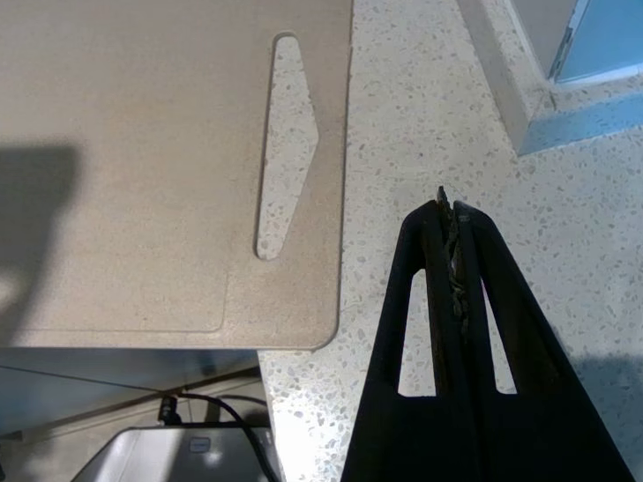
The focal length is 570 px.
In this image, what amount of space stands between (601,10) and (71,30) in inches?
13.23

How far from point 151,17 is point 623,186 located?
12.82 inches

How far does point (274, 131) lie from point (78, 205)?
123 mm

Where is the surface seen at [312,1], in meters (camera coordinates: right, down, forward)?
(-0.005, -0.163, 0.389)

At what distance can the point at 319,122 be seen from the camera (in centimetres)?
35.7

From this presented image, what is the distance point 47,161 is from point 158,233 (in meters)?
0.089

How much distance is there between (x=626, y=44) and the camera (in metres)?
0.267

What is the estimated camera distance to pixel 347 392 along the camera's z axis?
0.964 ft

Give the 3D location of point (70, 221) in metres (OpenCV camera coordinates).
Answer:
(-0.145, -0.011, 0.351)

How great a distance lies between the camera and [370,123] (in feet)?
1.156

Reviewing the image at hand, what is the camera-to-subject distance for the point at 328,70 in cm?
36.9

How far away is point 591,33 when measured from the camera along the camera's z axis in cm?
25.2

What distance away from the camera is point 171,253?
0.337 meters

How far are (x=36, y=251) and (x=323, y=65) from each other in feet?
0.668

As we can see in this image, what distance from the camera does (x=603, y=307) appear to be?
0.954 ft

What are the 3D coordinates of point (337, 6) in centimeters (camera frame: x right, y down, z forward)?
(1.2, -15.9, 38.5)

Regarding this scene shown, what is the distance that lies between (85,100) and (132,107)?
3.1 centimetres

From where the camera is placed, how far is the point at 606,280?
0.296 metres

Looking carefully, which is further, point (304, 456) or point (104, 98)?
point (104, 98)

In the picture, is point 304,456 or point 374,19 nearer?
point 304,456
